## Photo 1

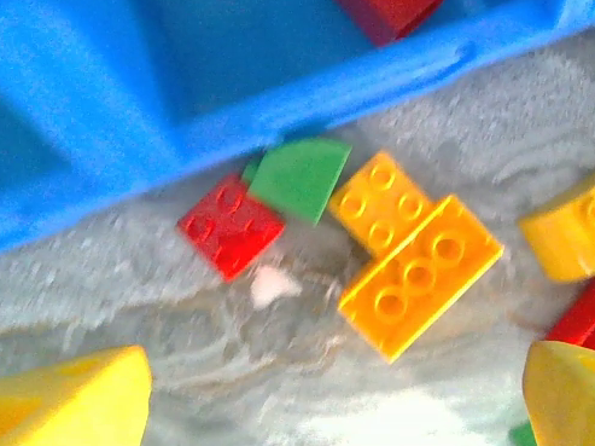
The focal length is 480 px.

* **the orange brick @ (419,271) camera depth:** 19.2cm.
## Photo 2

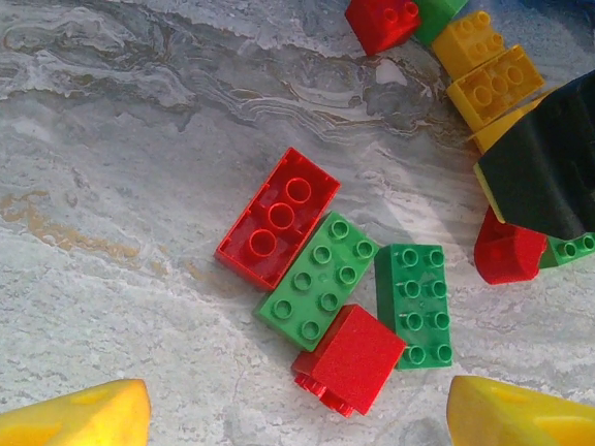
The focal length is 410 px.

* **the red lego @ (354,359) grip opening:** 3.4cm.
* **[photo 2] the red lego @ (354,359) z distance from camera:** 18.0cm.
